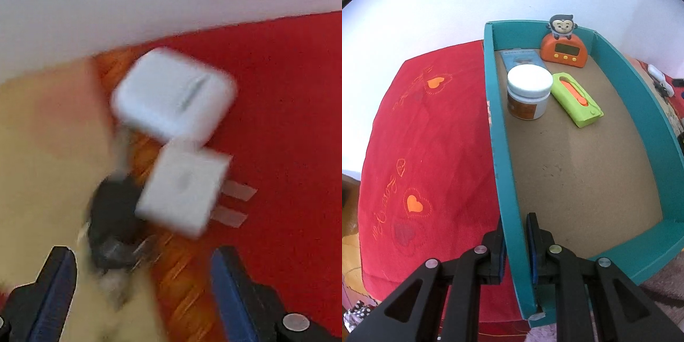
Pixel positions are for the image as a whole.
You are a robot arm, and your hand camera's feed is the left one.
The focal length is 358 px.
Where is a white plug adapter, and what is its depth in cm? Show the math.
Pixel: (187, 191)
Opposite edges: (167, 227), (198, 147)
Size in pixels = sqrt((198 - 167)^2 + (227 - 147)^2) = 86 px
Actual size ≈ 3.8 cm
Depth = focal length * actual size / size in pixels = 358 * 3.8 / 86 = 15.8 cm
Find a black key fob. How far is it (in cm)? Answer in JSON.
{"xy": [114, 214], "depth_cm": 16.3}
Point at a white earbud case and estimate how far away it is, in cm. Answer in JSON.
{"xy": [174, 95], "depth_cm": 16.7}
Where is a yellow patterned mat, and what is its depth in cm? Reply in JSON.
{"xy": [30, 191], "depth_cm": 18.8}
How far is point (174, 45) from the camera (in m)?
0.201
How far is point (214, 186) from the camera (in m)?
0.148
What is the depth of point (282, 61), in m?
0.183
